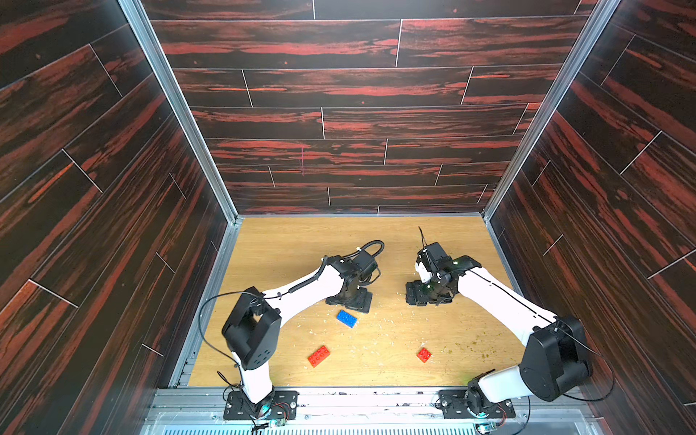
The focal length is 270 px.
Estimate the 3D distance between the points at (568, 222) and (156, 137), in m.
1.25
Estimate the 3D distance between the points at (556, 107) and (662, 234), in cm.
50.6
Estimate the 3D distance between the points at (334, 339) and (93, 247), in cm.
66.9
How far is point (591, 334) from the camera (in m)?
0.73
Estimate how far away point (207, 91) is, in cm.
83.3
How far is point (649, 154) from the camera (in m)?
0.58
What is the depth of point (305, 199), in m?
1.18
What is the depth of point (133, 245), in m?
0.69
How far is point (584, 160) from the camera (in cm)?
74.1
